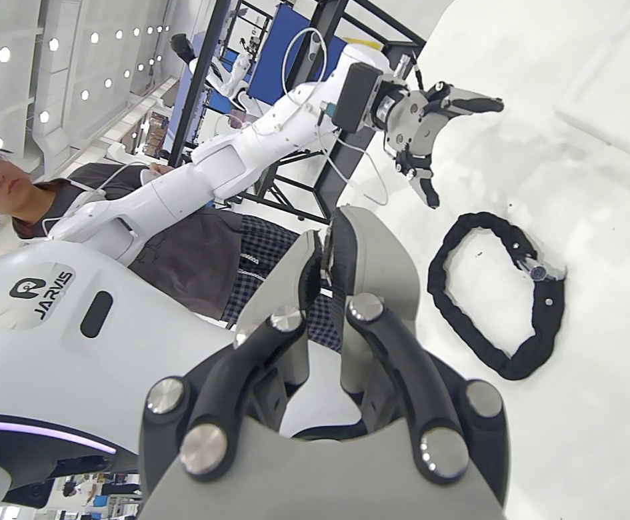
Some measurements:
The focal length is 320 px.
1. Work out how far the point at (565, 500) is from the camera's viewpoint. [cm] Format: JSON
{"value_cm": 30.9}
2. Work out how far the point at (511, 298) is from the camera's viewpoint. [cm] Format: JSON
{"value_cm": 40.9}
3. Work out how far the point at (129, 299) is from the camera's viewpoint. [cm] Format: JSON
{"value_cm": 44.6}
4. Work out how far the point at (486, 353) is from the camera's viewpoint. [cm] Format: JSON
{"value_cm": 40.5}
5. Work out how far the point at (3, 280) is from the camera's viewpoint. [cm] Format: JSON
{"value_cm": 37.0}
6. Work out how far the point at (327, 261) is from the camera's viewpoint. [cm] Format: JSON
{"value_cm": 12.4}
